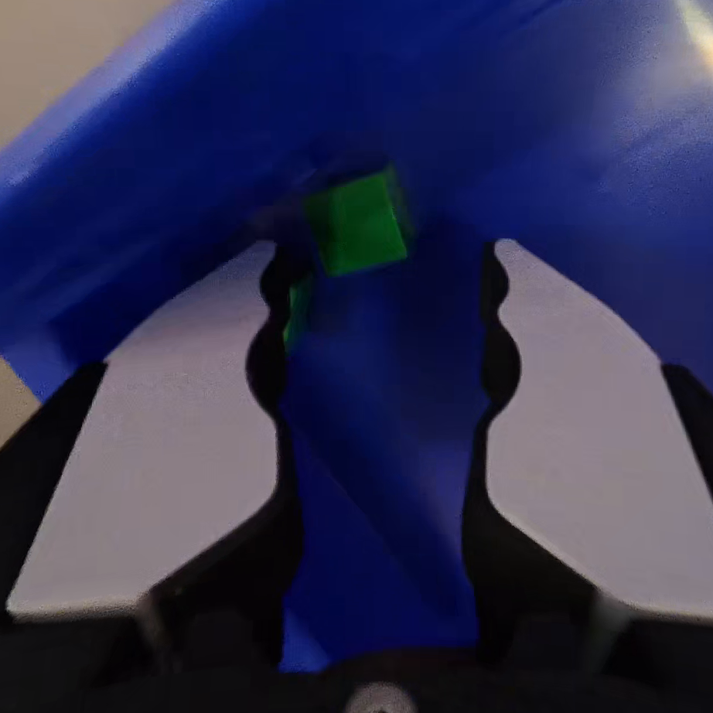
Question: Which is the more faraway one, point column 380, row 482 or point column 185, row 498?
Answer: point column 380, row 482

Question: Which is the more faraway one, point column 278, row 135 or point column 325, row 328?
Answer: point column 325, row 328

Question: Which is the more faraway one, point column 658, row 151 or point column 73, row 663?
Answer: point column 658, row 151

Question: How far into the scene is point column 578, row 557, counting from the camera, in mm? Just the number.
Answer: 67

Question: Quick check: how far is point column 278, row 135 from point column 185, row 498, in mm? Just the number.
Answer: 64

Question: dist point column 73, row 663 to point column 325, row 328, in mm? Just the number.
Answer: 123

